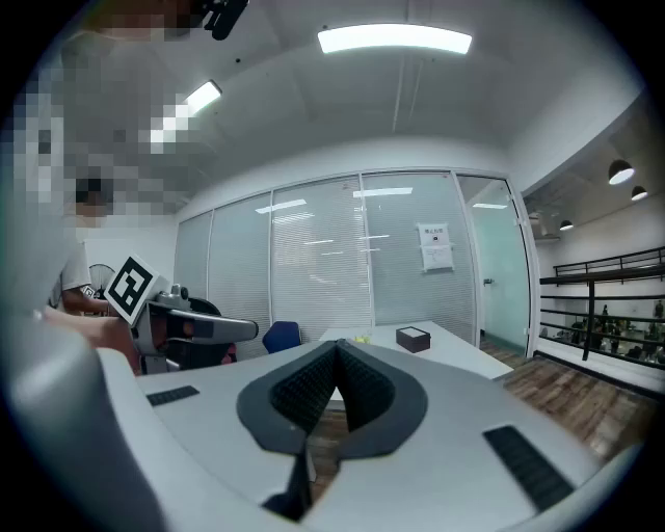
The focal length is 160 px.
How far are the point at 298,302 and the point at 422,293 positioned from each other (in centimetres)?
126.9

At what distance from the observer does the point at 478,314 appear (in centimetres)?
124.6

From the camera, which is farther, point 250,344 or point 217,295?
point 217,295

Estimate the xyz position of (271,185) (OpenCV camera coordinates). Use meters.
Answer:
(-0.853, -1.080, 1.902)

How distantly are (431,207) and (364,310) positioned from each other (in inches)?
51.34

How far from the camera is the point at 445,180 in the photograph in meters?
1.480

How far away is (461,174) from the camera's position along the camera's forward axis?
144.4 cm

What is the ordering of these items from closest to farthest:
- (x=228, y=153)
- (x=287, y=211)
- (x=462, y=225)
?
1. (x=462, y=225)
2. (x=287, y=211)
3. (x=228, y=153)

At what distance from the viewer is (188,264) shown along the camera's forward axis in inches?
82.71

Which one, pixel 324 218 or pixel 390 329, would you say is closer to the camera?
pixel 390 329

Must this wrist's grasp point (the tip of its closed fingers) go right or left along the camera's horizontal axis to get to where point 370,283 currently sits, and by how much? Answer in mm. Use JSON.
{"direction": "right", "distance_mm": 353}

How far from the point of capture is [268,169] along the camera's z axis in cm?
195.3

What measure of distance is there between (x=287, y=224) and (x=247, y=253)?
0.638 meters

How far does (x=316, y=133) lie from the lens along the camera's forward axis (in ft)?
6.151

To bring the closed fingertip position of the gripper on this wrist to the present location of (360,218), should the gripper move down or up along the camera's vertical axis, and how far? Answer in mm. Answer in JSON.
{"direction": "up", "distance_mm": 549}

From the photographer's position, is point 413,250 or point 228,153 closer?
point 413,250

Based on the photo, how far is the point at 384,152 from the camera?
5.406 feet

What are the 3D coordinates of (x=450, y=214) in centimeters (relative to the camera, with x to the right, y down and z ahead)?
(124.3, -55.0, 142.8)

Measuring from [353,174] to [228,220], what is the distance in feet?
6.090

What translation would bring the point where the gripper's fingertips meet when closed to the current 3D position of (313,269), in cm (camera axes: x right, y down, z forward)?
(-22.3, -0.9, 153.9)

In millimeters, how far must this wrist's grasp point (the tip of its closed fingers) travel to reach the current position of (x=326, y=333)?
1374

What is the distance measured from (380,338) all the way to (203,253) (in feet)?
8.841

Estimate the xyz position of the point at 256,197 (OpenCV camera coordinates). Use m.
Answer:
(-1.085, -0.931, 1.933)

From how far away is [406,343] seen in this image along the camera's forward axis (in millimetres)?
854

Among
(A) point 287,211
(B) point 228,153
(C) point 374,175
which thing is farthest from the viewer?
(B) point 228,153

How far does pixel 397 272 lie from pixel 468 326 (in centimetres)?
96.7

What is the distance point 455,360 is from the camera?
1.977ft
